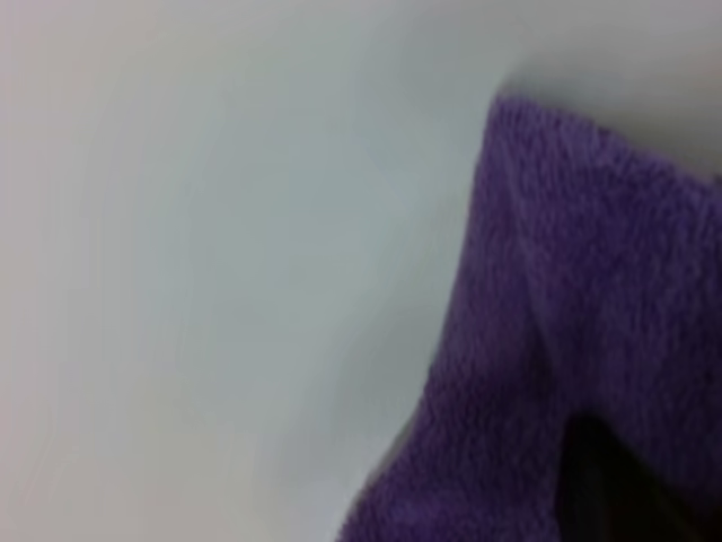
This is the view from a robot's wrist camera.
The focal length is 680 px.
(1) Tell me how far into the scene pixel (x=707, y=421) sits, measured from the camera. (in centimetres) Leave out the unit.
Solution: 12
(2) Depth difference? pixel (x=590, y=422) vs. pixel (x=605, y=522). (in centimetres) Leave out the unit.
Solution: 3
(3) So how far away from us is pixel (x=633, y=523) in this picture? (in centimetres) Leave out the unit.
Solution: 9
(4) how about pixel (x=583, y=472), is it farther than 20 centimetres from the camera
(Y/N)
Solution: N
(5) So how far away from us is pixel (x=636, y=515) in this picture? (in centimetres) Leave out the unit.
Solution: 9
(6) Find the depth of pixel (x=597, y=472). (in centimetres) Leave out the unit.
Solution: 10
